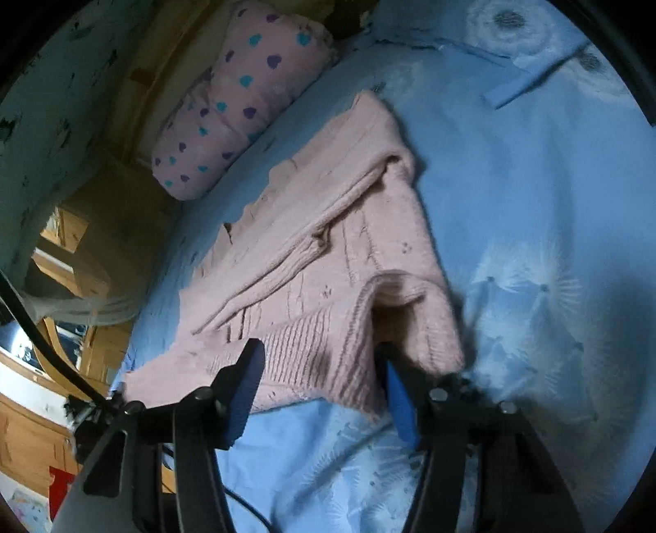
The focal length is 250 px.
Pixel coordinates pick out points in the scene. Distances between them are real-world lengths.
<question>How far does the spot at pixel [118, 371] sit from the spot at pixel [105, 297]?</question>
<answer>Roughly 0.379 metres in a straight line.</answer>
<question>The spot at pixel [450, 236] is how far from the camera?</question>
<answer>The spot at pixel [450, 236] sits about 0.132 metres away.</answer>
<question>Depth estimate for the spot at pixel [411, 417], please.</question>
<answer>Roughly 0.067 metres from the viewpoint.</answer>
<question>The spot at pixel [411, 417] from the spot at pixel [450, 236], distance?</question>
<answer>0.107 metres</answer>
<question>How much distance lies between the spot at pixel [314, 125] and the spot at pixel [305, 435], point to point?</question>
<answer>Around 0.442 metres, point to point.</answer>
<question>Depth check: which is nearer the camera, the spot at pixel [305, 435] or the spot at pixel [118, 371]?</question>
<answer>the spot at pixel [305, 435]</answer>
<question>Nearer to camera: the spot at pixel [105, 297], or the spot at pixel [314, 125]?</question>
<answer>The spot at pixel [314, 125] is closer to the camera.</answer>
